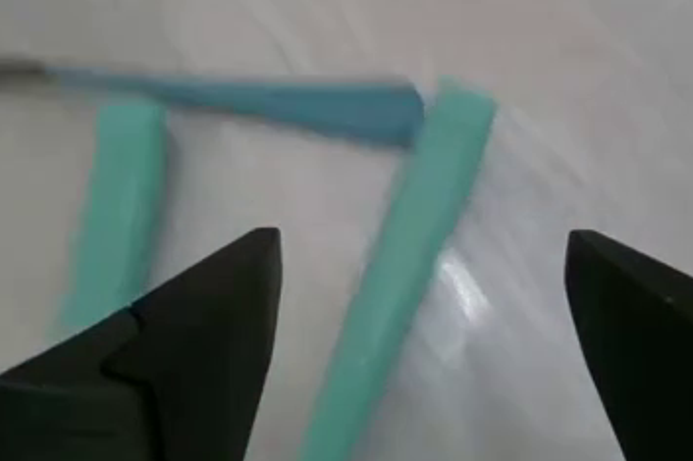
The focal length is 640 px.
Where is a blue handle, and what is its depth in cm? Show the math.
Position in the image: (370, 112)
Endpoints: (80, 87), (422, 115)
Apparent span = √((422 - 80)² + (115 - 87)²) = 343 px
Real span ≈ 10.8 cm
Distance from the camera = focal length × real span / apparent span = 640 × 10.8 / 343 = 20.2 cm
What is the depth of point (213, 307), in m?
0.075
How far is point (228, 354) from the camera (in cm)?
7.8
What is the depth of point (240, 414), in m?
0.084
